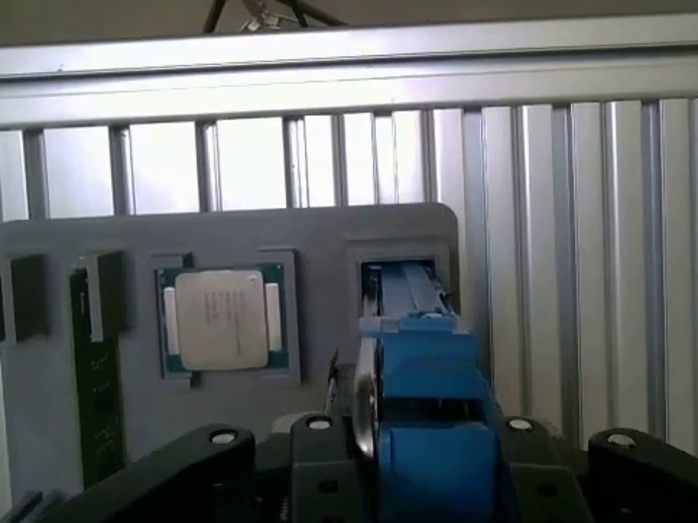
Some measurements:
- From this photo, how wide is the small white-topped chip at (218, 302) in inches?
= 1.4
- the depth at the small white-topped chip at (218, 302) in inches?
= 9.3
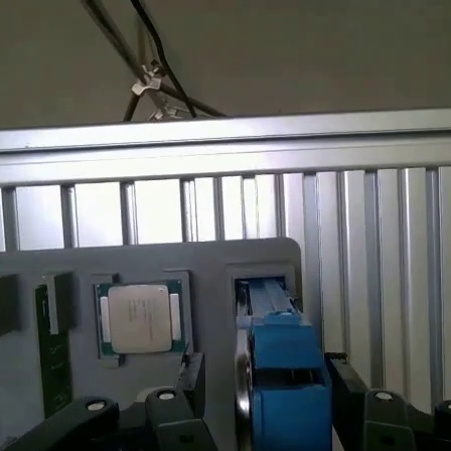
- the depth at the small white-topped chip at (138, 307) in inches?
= 9.4
